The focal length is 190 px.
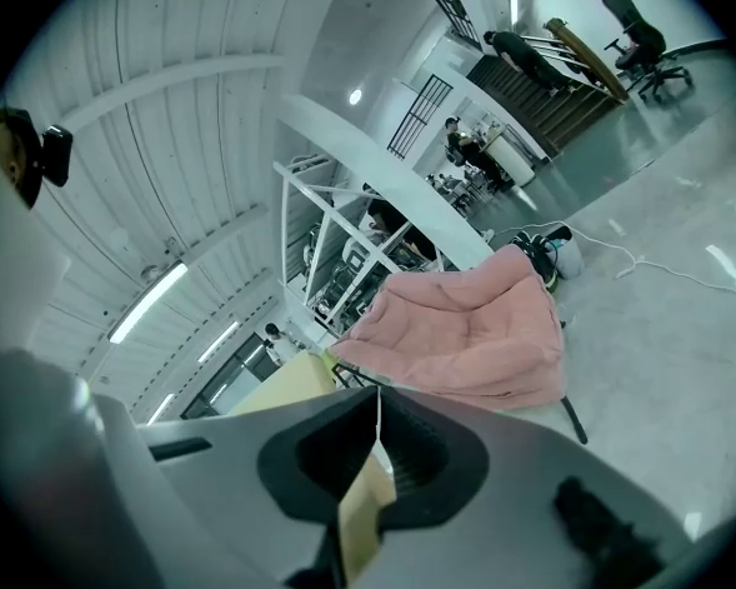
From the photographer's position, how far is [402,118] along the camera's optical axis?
500.6cm

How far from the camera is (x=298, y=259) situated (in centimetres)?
250.3

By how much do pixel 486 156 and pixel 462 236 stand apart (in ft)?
8.522

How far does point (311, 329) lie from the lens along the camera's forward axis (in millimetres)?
5371

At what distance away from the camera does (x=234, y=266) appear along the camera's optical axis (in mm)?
3094

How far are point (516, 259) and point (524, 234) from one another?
24.00 inches

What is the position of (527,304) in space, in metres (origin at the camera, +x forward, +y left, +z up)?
(0.591, -0.616, -0.039)

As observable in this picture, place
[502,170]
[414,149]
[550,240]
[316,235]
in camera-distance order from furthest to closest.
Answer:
[414,149], [502,170], [316,235], [550,240]

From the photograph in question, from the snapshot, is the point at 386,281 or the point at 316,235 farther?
the point at 316,235

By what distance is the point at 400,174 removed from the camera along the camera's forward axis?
1.307 metres

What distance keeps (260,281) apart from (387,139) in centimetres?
653.6

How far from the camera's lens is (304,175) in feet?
4.361

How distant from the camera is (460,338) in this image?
82.0 cm

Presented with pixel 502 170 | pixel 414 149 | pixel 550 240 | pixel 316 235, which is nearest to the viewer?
pixel 550 240

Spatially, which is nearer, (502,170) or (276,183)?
(276,183)

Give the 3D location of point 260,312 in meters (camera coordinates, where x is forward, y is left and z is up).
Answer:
(4.918, 3.009, -0.489)

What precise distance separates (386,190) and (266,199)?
1961 mm

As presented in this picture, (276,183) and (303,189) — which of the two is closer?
(303,189)

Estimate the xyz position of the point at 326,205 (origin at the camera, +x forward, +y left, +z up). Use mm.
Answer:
(1179, 278, 589)

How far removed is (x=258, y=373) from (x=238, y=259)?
10.256 ft

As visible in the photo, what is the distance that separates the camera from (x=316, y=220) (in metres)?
2.127

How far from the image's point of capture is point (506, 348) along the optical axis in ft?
1.242

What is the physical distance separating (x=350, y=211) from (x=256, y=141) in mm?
1537
